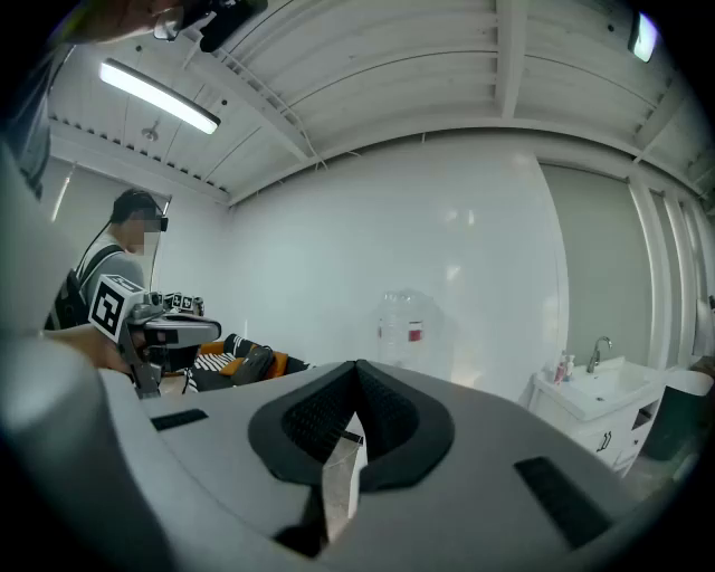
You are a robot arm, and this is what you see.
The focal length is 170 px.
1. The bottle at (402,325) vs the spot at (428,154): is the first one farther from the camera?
No
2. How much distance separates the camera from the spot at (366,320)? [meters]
1.26 m, roughly.
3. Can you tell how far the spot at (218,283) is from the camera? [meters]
Its depth is about 2.20 m.
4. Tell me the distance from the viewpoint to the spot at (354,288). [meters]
The spot at (354,288) sits about 1.34 m away.
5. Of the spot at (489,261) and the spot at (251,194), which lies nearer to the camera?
The spot at (489,261) is nearer the lens.
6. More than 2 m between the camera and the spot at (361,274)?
No
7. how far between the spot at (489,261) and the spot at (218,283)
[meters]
Roughly 3.32 m in a straight line.
